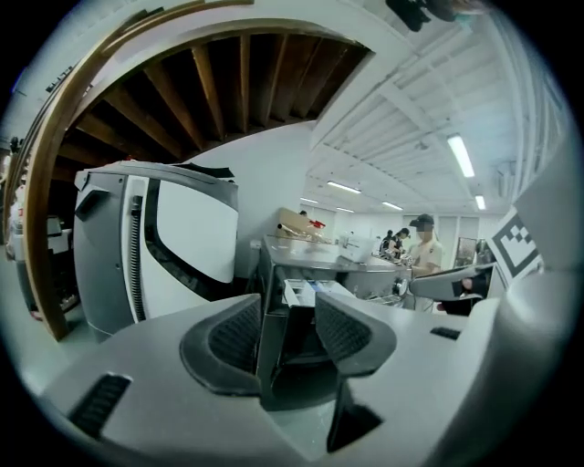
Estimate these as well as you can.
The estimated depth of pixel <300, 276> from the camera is 338 millimetres.
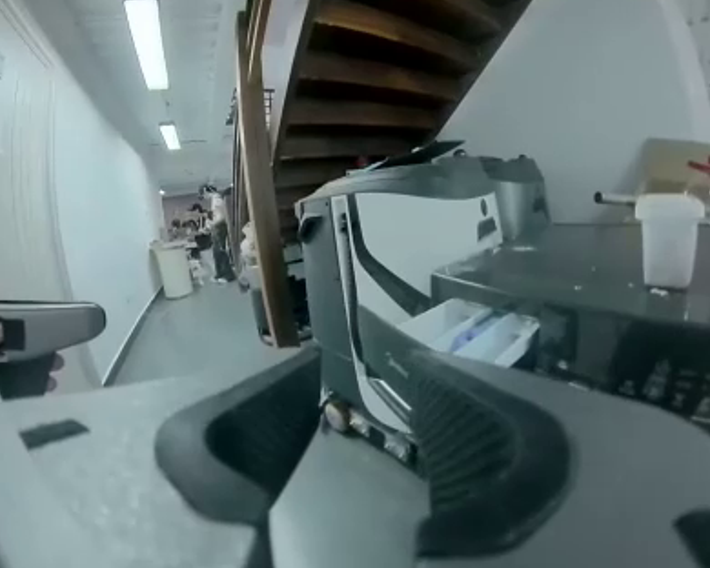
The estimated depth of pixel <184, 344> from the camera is 2313 millimetres.
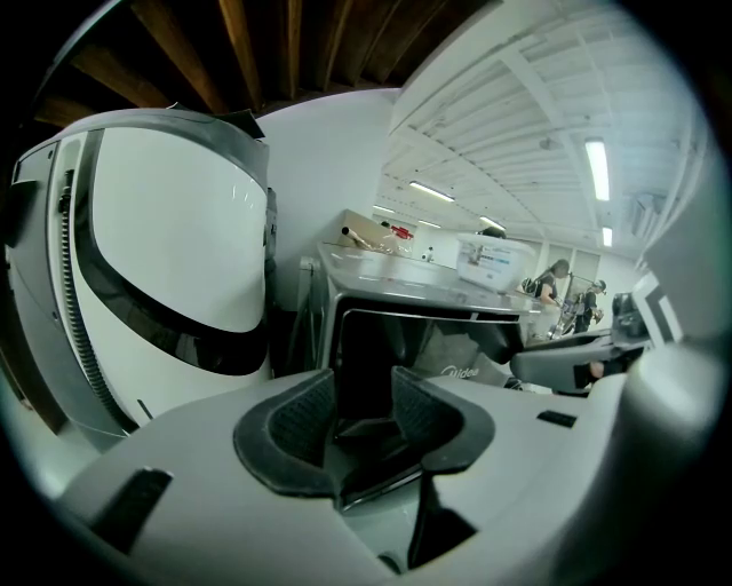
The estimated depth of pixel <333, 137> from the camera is 1161 millimetres.
